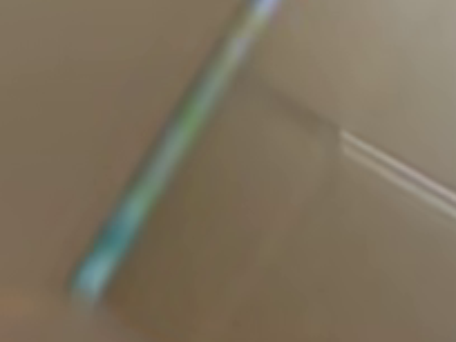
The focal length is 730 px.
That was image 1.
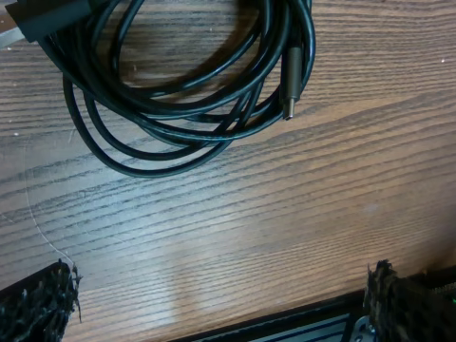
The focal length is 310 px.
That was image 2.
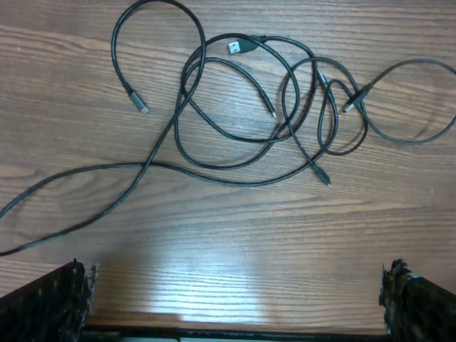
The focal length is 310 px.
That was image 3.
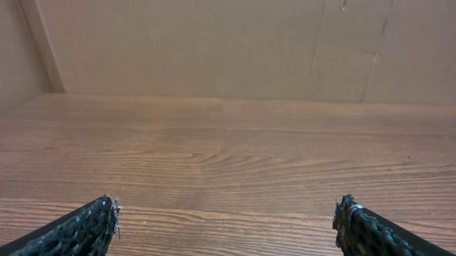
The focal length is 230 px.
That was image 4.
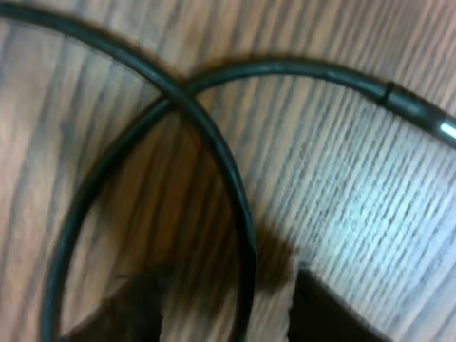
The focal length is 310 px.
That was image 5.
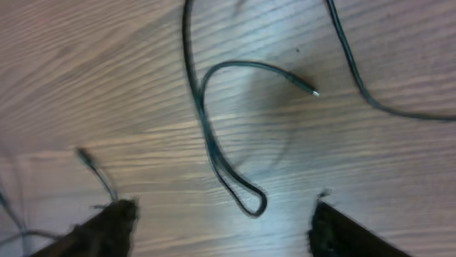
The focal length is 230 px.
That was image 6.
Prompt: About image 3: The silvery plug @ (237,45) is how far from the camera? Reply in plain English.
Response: The range from the camera to the silvery plug @ (237,45) is 368 mm.

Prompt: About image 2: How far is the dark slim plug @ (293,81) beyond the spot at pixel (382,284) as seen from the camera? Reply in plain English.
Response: The distance from the camera to the dark slim plug @ (293,81) minus the distance to the spot at pixel (382,284) comes out to 30 mm.

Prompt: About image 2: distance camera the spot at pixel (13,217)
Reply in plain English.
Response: The estimated depth of the spot at pixel (13,217) from the camera is 176 mm.

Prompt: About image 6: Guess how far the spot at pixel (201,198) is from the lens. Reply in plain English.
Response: The spot at pixel (201,198) appears at a camera distance of 299 mm.

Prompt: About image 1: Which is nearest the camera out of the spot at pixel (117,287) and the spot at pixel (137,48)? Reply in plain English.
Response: Between the spot at pixel (137,48) and the spot at pixel (117,287), the nearer to the camera turns out to be the spot at pixel (137,48).

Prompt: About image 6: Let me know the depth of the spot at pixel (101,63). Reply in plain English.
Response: From the look of it, the spot at pixel (101,63) is 271 mm from the camera.

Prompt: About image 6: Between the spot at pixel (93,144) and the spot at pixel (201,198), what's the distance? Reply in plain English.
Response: The segment joining the spot at pixel (93,144) and the spot at pixel (201,198) has a length of 164 mm.

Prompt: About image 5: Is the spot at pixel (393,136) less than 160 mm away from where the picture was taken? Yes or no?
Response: yes

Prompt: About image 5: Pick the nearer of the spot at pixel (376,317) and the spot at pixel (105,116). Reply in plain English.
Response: Looking at the spot at pixel (376,317) and the spot at pixel (105,116), what sits nearer the lens is the spot at pixel (105,116).

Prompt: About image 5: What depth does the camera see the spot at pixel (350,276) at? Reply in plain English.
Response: The depth of the spot at pixel (350,276) is 103 mm.

